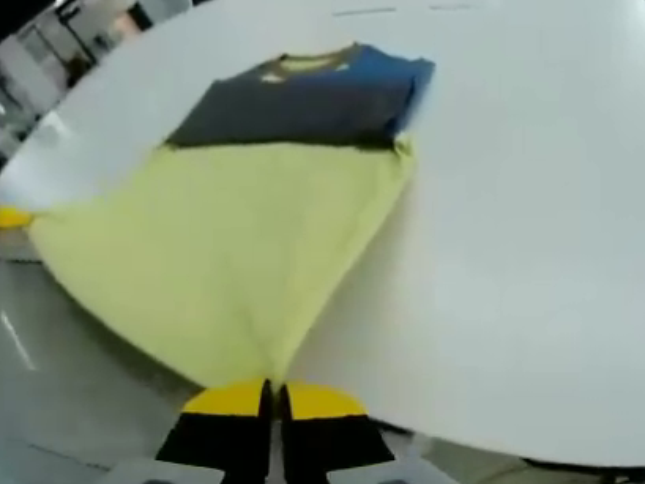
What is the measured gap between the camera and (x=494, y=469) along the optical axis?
0.435 ft

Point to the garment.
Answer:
(234,249)

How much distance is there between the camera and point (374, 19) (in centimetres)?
45.9

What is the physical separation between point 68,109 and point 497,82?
149.2cm

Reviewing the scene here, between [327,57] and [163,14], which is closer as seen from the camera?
[327,57]

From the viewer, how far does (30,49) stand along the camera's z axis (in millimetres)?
3912

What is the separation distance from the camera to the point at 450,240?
218mm

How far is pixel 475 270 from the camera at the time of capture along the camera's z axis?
0.660 feet

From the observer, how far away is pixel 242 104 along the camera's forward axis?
373mm

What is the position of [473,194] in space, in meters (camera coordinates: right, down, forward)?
(0.114, -0.034, 0.231)

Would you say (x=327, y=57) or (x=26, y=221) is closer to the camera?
(x=26, y=221)

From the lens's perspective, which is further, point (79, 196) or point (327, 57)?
point (79, 196)

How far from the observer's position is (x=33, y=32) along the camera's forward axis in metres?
3.773

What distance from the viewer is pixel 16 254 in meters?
0.447

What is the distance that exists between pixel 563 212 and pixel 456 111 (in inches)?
5.57

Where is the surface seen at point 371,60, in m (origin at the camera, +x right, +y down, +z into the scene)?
(0.066, -0.218, 0.363)

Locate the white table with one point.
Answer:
[566,169]

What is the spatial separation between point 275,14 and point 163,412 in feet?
2.572

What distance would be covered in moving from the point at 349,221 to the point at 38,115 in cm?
768.1
